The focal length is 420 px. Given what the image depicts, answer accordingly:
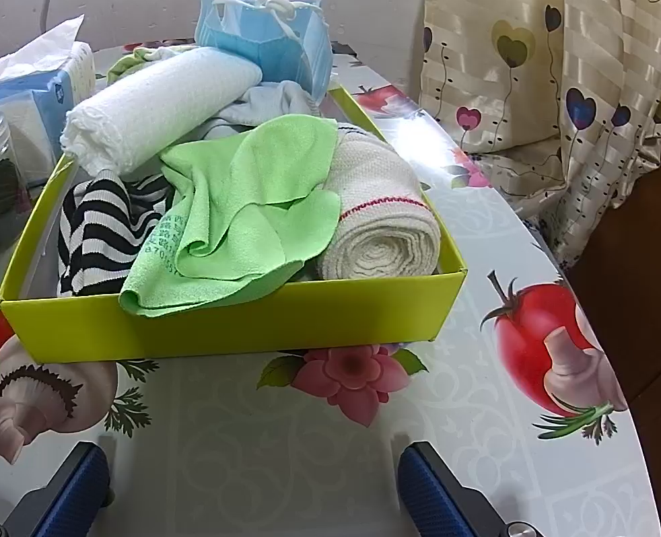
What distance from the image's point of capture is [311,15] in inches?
6.76

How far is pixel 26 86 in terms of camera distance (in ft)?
0.520

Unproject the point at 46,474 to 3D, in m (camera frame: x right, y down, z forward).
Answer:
(-0.084, 0.060, 0.091)

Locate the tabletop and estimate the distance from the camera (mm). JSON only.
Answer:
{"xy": [286, 446], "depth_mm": 114}

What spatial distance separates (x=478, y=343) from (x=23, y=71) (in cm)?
29.7

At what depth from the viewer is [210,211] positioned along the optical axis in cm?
12.1

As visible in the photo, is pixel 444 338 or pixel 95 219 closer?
pixel 95 219

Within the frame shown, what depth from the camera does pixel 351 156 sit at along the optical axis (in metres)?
0.144

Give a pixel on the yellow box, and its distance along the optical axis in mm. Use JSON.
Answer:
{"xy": [225, 325], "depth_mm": 121}

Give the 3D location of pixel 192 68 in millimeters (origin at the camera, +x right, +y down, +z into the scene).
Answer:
(-55, -91, 162)

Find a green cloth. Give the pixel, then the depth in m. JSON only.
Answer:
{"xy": [252, 210], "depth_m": 0.123}

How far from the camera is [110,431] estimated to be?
0.350ft

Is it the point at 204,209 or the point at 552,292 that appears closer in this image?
the point at 204,209

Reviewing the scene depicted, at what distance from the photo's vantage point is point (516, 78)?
54.8 centimetres

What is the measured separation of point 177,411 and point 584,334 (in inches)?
6.60

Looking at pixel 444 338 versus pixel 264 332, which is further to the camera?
pixel 444 338

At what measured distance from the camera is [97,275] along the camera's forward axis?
10.8 cm

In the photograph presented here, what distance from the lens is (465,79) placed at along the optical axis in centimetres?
59.6

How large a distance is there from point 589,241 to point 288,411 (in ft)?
3.041

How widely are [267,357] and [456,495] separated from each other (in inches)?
3.04
